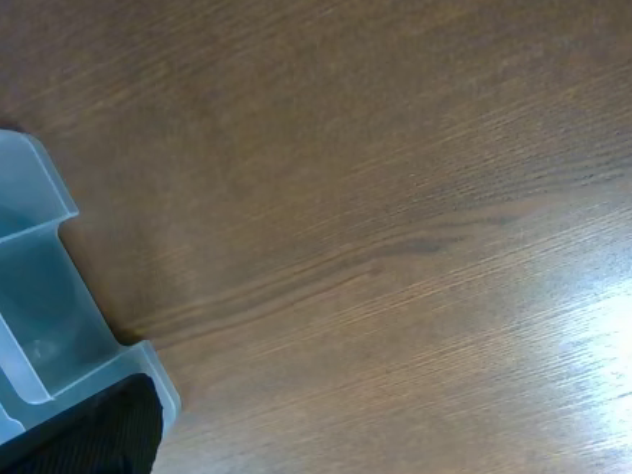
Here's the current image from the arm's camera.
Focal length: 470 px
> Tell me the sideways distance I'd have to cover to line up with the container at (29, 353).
Left: 20.4 centimetres
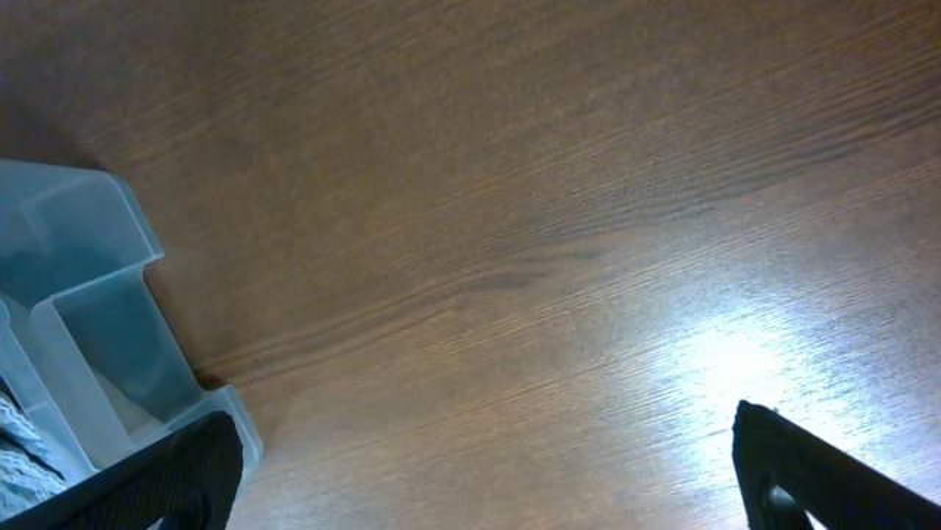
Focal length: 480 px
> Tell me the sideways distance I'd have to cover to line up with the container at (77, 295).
Left: 22.7 centimetres
